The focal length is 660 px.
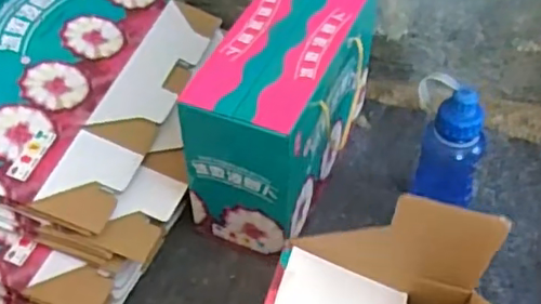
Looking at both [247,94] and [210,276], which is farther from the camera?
[210,276]

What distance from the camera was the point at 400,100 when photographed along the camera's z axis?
108.6 cm

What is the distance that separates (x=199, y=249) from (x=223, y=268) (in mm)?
46

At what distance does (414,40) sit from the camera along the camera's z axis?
103.1cm

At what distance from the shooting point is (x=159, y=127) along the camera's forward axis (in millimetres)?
936

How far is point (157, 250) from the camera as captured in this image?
0.901 m

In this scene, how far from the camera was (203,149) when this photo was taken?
78.1 centimetres

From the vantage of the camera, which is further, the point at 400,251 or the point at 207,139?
the point at 207,139

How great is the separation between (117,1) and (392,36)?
44.1 cm

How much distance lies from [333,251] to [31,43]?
65.5 cm

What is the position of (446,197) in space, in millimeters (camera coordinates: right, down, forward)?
(241, 62, 900)

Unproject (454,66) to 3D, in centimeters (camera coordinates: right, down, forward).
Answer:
(29.1, -13.5, 103.9)

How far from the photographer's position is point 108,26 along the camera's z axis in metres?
1.016

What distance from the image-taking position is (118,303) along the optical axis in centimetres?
84.4

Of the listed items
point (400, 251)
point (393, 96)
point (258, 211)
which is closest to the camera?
point (400, 251)

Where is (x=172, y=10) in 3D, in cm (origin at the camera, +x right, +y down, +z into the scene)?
(-15.9, -23.0, 106.8)

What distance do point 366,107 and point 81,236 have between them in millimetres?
512

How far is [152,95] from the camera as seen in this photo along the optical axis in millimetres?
957

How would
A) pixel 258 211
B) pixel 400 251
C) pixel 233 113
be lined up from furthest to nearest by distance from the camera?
pixel 258 211 > pixel 233 113 > pixel 400 251

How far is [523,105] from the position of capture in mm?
1038

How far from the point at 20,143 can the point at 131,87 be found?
0.180 m

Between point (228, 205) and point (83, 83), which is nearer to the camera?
point (228, 205)

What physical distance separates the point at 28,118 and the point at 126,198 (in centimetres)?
17.2
